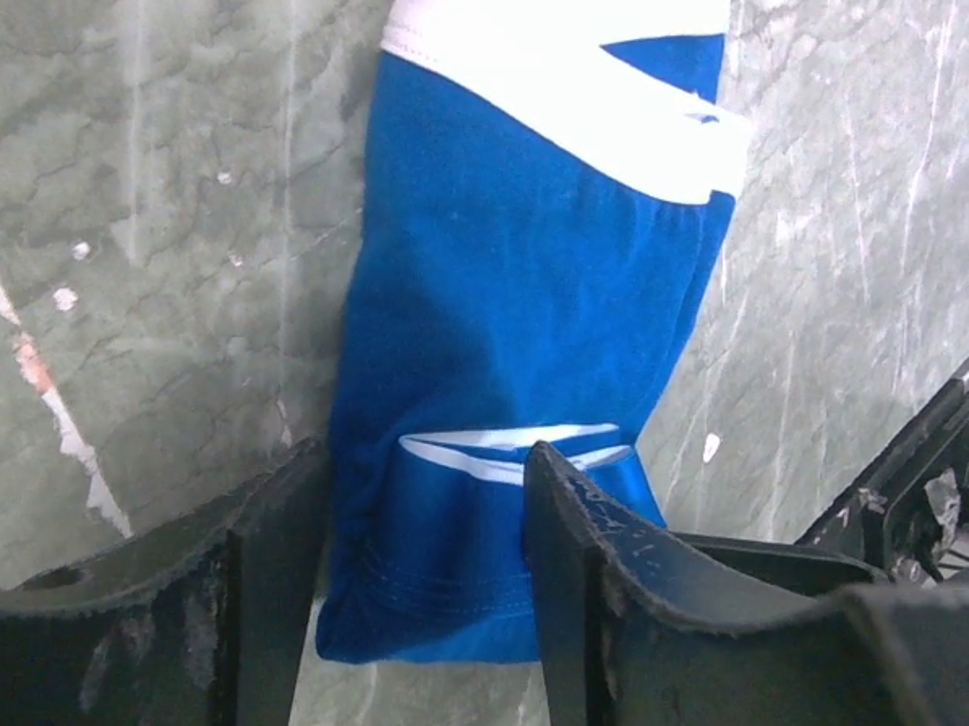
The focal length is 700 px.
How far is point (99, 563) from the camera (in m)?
0.08
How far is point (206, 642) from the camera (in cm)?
8.6
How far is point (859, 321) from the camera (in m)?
0.29
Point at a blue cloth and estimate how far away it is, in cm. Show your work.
Location: (533, 273)
Endpoints: (487, 662), (553, 146)
Size in the image = √((553 − 487)² + (662 − 146)²) = 520 px
Real size ≈ 11.3 cm
Depth = focal length × real size ÷ size in the image = 700 × 11.3 ÷ 520 = 15.2 cm
